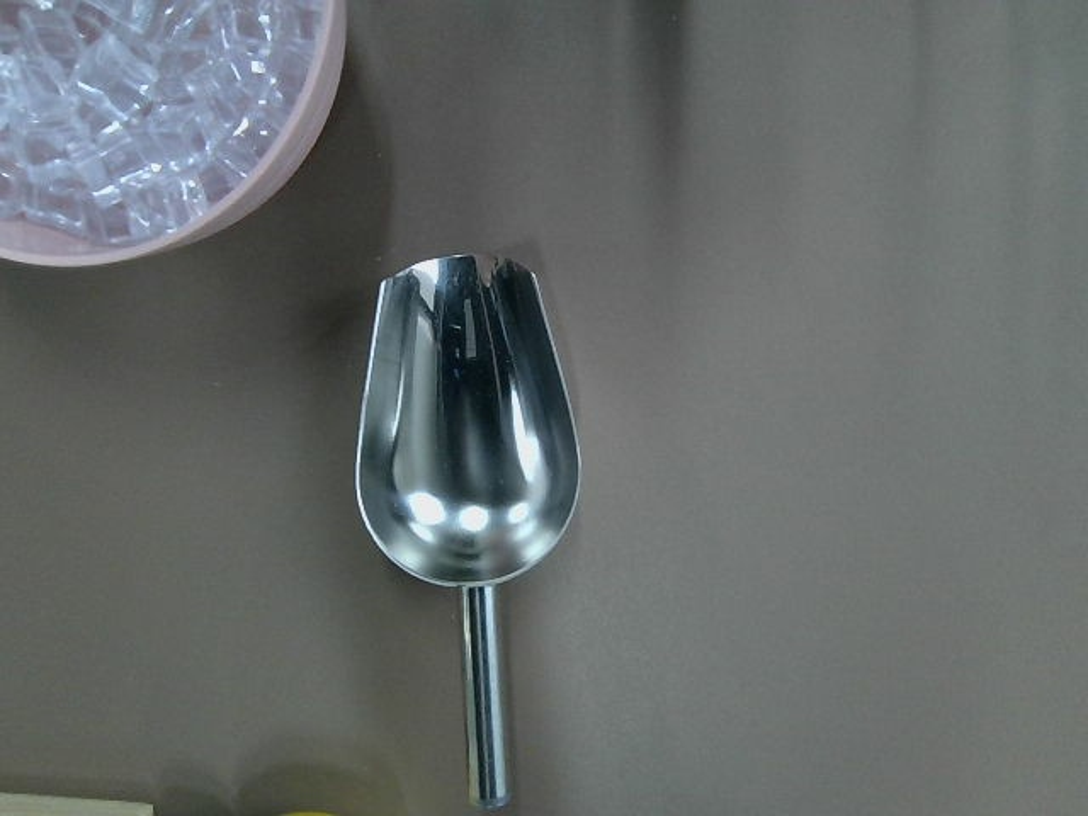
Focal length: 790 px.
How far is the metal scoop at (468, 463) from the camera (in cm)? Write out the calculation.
Actual size: about 22.0 cm
Endpoints: (468, 255), (468, 759)
Size in pixels = 759 - 255 = 504 px
Distance = focal length * actual size / size in pixels = 790 * 22.0 / 504 = 34.5 cm
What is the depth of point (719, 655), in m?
0.382
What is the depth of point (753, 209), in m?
0.360
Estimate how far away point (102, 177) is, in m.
0.304
